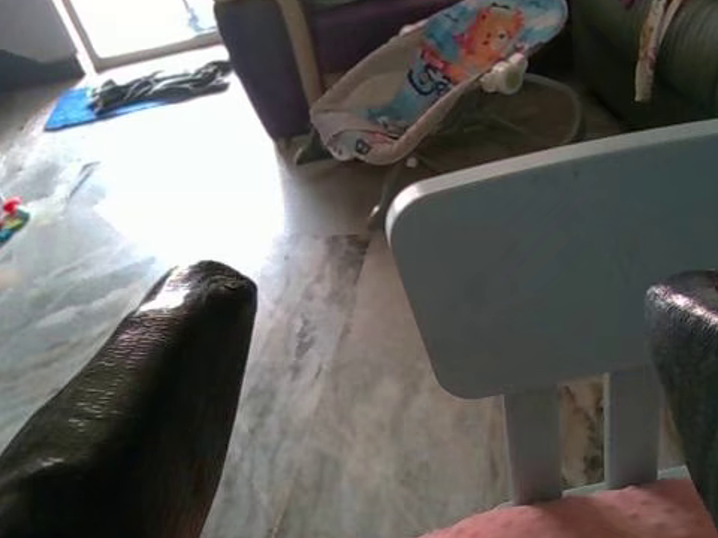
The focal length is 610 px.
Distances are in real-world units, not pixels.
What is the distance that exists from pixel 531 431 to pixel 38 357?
113.3cm

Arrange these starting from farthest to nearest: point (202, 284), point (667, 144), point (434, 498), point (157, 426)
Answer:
point (434, 498) → point (667, 144) → point (202, 284) → point (157, 426)

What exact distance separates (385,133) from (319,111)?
18.7cm

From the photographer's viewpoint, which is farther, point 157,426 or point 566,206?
point 566,206

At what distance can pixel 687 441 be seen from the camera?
0.084 m

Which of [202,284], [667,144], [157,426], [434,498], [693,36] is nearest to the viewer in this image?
[157,426]

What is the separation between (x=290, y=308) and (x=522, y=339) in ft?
2.804

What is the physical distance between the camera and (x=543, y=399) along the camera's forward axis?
489mm

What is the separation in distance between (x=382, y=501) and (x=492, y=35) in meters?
1.103

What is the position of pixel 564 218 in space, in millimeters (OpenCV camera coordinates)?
(141, -34, 404)

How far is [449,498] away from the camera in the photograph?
0.900 m

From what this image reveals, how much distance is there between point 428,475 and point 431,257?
61.9 cm

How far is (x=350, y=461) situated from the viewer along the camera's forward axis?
0.981 meters

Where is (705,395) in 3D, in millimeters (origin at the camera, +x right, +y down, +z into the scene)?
(47, 17, 79)

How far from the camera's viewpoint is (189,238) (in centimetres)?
151.0

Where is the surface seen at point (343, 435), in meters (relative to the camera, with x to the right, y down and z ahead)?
(-0.025, 0.280, 1.018)

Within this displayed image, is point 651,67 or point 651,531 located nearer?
point 651,531

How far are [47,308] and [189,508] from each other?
4.927 feet

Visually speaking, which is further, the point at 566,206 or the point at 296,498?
the point at 296,498

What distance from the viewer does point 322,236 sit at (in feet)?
4.657

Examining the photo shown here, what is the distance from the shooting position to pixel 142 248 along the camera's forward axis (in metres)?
1.513

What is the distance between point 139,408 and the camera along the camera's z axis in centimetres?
6.5

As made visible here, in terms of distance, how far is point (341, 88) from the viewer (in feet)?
4.856
